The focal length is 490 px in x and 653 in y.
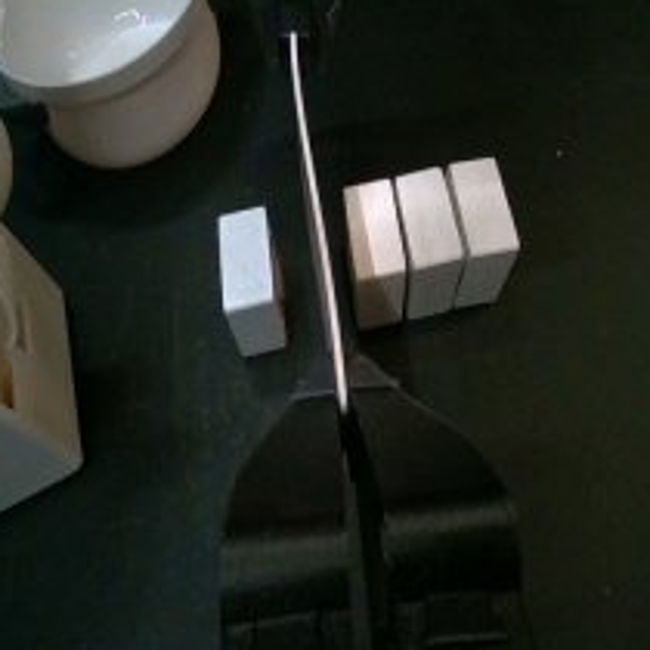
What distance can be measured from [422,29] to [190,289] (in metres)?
0.165

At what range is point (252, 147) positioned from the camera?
251 millimetres

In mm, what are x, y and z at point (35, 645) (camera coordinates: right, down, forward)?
(-108, 89, 183)

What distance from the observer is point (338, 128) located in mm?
247

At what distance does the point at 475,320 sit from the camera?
204 mm

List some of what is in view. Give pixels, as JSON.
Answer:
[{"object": "knife", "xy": [314, 196]}]

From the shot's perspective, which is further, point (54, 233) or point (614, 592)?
point (54, 233)

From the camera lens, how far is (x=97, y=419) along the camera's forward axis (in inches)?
8.23

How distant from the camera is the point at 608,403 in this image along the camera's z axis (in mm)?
191

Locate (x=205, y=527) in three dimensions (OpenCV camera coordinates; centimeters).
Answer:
(-4.7, 6.0, 19.2)

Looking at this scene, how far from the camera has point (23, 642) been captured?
0.183 meters

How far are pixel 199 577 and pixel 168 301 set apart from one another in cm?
9.3

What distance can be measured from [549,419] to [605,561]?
0.042 meters

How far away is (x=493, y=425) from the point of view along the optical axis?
18.9 cm

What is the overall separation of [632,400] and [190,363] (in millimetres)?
184

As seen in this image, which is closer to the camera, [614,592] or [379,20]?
[614,592]

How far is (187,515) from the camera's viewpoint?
0.639ft
